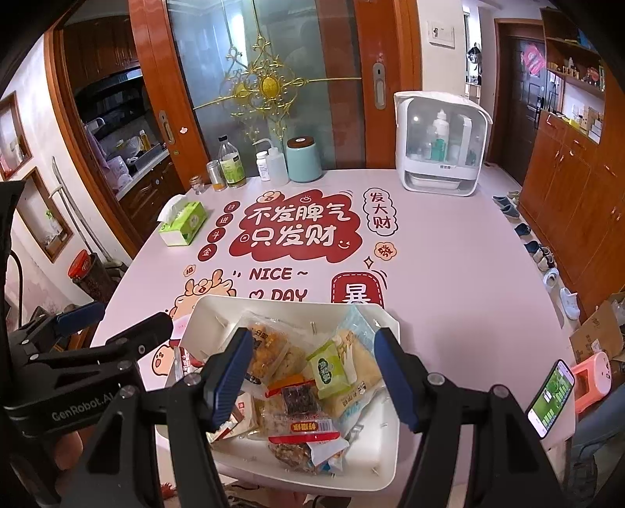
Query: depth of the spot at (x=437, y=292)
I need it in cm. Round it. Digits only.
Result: 42
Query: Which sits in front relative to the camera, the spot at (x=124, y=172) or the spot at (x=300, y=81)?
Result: spot at (x=300, y=81)
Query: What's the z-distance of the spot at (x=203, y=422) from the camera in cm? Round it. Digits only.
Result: 6
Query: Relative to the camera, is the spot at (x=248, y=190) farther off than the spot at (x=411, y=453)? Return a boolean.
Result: true
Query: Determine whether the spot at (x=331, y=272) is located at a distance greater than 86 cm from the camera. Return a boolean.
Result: false
